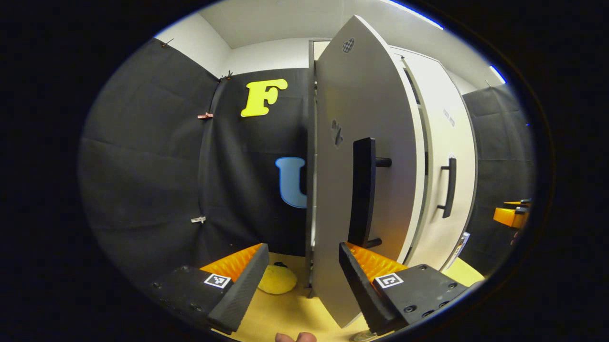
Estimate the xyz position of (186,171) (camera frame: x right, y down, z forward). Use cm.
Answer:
(-66.2, -0.1, 66.7)

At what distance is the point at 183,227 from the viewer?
1.932 ft

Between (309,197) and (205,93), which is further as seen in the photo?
(205,93)

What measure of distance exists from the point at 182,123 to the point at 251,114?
1.465 feet

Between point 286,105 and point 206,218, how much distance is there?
0.954 metres

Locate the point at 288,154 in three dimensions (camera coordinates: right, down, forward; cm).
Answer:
(-9.0, -10.9, 86.6)

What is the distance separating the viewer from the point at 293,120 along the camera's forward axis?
866 mm

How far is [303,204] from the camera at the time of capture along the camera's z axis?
864 millimetres

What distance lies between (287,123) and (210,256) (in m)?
1.119

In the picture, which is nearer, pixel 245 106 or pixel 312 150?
pixel 312 150

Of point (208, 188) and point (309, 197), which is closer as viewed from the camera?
point (309, 197)

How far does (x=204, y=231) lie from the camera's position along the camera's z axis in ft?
2.434

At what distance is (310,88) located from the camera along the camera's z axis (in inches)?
14.12

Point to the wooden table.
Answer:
(290, 314)

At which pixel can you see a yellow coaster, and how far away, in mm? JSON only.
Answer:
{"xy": [277, 279], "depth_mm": 489}

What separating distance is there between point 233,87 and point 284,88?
386mm

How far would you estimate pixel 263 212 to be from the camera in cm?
87.2

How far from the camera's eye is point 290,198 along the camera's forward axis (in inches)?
34.17

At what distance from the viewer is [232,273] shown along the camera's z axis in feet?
0.253
